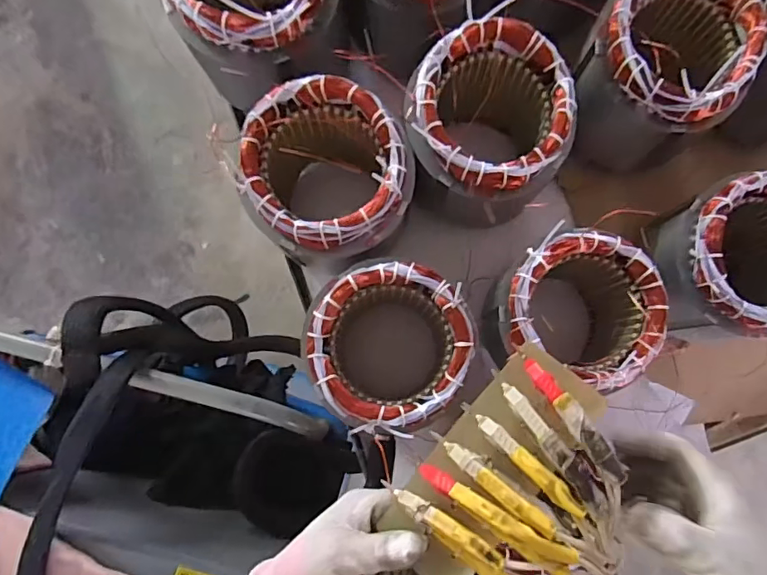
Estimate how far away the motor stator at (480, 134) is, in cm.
49.4
